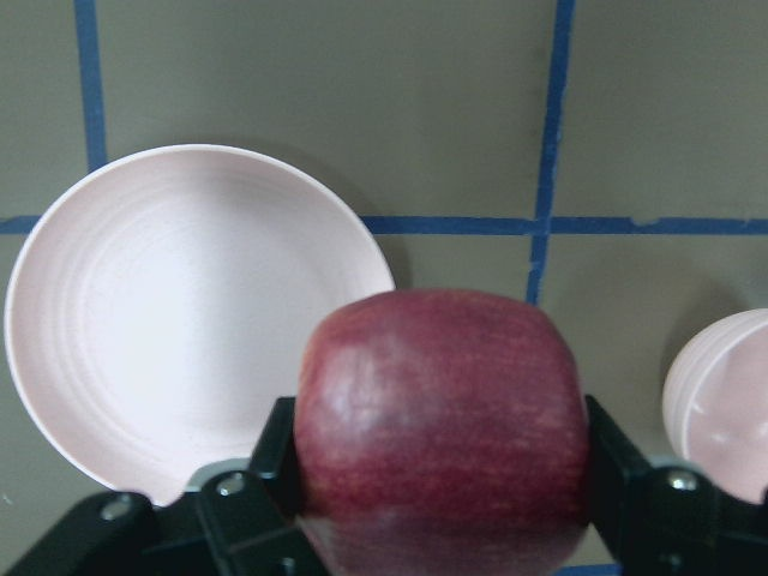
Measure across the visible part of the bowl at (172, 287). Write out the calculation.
Real size ~ 19.2 cm
Opposite edges: (52, 443), (290, 166)
Size in pixels = sqrt((290 - 52)**2 + (443 - 166)**2) = 365 px
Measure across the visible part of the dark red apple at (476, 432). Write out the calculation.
Real size ~ 6.6 cm
Opposite edges: (295, 432), (587, 432)
Size in pixels = 587 - 295 = 292 px
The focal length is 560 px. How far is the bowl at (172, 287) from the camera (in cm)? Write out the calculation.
Distance = focal length * real size / size in pixels = 560 * 19.2 / 365 = 29.5 cm
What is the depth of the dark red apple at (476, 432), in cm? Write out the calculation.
Distance = focal length * real size / size in pixels = 560 * 6.6 / 292 = 12.7 cm
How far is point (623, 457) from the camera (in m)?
0.113
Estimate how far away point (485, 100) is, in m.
0.303
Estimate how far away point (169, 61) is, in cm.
28.2
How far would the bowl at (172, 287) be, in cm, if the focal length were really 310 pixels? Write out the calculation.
Distance = focal length * real size / size in pixels = 310 * 19.2 / 365 = 16.3 cm
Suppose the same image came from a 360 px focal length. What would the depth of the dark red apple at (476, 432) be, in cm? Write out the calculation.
Distance = focal length * real size / size in pixels = 360 * 6.6 / 292 = 8.1 cm
